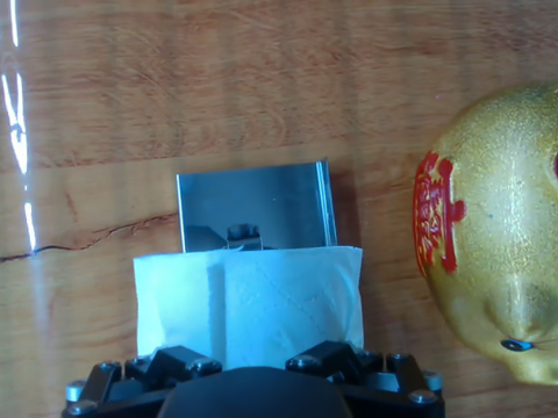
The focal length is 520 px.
What depth would a depth sensor at the camera report for the spot at [61, 179]?
Answer: roughly 34 centimetres
Find the depth of the spot at [427, 58].
Answer: roughly 36 centimetres
Depth-wise, the spot at [442, 245] or the spot at [409, 260]: which comes first?
Answer: the spot at [442, 245]
What distance separates the spot at [43, 294] from the camera?
Answer: roughly 34 centimetres
How far away from the viewer does the spot at [492, 109] sit?
Answer: roughly 27 centimetres
What is the distance between the spot at [467, 273] and the spot at [43, 294], measured point to point?
Answer: roughly 26 centimetres
